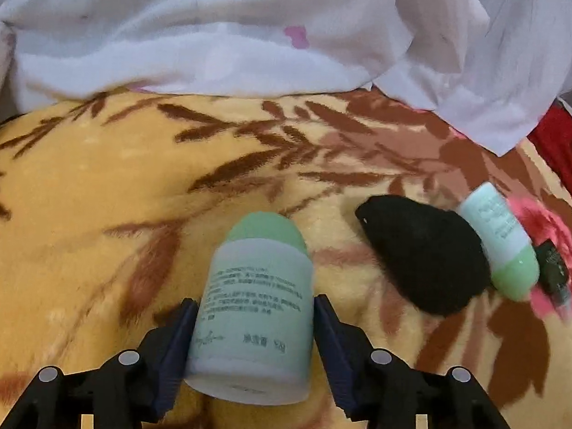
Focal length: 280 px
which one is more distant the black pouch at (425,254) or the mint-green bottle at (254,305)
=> The black pouch, by depth.
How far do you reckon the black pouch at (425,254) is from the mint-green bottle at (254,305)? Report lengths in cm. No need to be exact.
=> 9 cm
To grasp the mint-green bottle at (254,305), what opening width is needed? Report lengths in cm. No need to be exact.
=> Maybe 4 cm.
